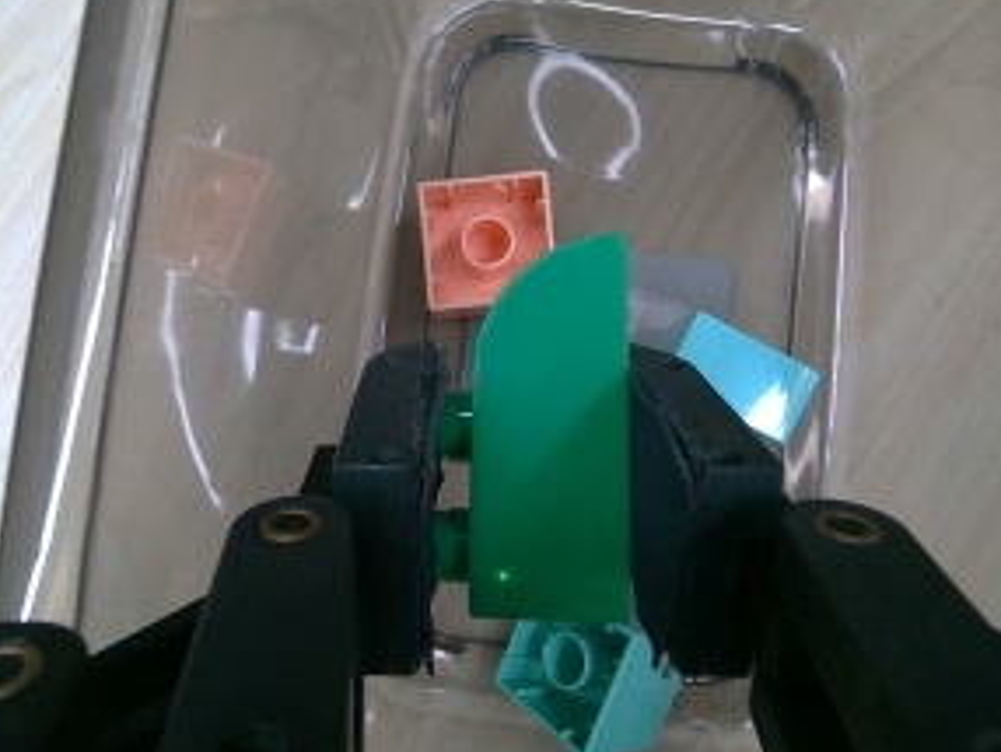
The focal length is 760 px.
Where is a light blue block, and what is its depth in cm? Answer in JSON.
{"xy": [750, 379], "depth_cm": 17.2}
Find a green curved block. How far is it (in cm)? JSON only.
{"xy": [554, 438], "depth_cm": 9.4}
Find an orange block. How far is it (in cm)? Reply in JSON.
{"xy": [481, 243], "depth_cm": 19.0}
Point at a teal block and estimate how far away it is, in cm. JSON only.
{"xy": [582, 687], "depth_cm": 17.5}
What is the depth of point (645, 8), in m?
0.22
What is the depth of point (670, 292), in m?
0.21
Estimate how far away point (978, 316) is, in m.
0.21
